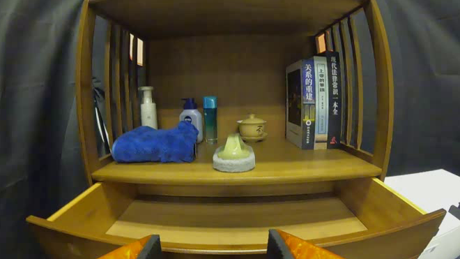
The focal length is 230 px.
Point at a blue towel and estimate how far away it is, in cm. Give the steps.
Pixel: (146, 144)
Endpoints: (115, 141), (196, 141)
Span in the image = 196 - 115 = 81 px
Real span: about 16.3 cm
Depth = focal length * real span / span in the image = 230 * 16.3 / 81 = 46.3 cm
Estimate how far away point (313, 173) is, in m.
0.35
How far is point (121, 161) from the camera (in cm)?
44.2
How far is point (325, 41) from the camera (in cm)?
53.1
